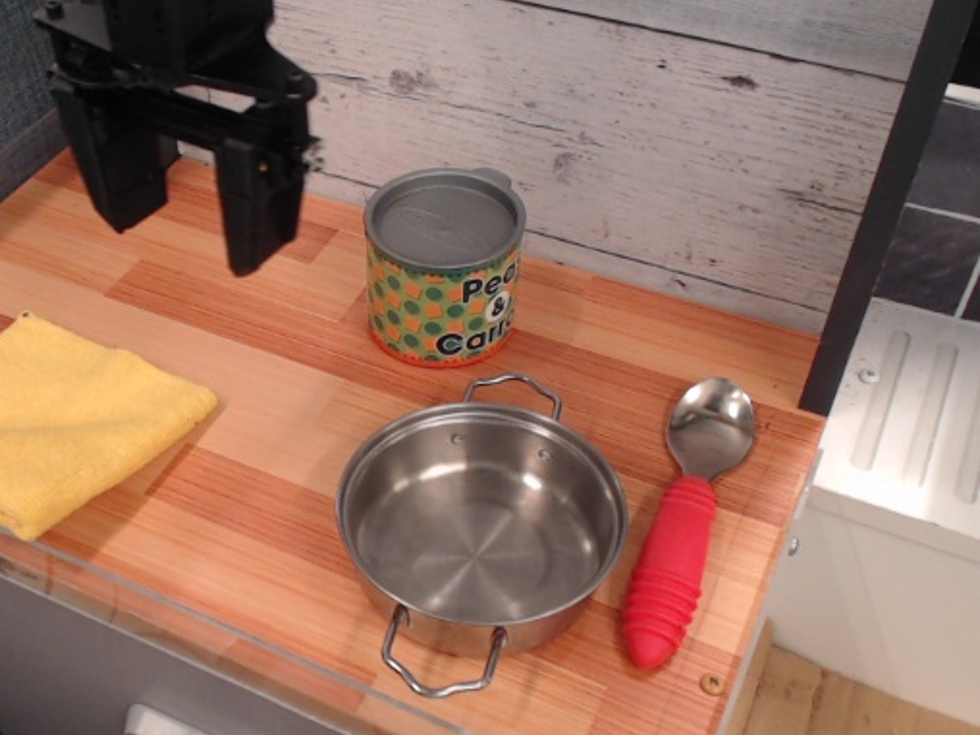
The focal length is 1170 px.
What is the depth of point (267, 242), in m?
0.374
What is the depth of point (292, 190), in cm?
36.8
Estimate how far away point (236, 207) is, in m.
0.351
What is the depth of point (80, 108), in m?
0.364
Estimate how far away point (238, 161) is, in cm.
33.8
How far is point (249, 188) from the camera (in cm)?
34.2
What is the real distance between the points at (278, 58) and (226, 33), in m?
0.019
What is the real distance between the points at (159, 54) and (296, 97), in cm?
4.4
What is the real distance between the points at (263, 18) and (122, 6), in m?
0.046
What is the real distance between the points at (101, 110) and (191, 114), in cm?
3.3
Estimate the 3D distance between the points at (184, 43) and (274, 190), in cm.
4.9
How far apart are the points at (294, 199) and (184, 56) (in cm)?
5.8
